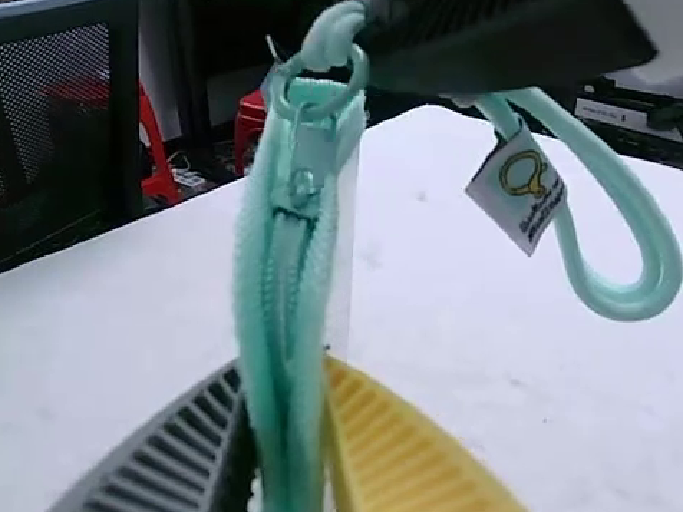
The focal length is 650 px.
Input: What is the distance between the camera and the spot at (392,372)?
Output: 40.3 centimeters
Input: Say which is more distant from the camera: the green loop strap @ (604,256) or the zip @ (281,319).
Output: the green loop strap
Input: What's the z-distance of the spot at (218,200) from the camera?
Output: 60.9 centimeters
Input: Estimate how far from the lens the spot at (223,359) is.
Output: 41.7 centimeters
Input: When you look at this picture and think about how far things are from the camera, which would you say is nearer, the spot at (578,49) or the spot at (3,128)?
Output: the spot at (578,49)
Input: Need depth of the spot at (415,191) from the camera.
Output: 60.2 centimeters
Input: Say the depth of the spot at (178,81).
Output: 265.3 centimeters
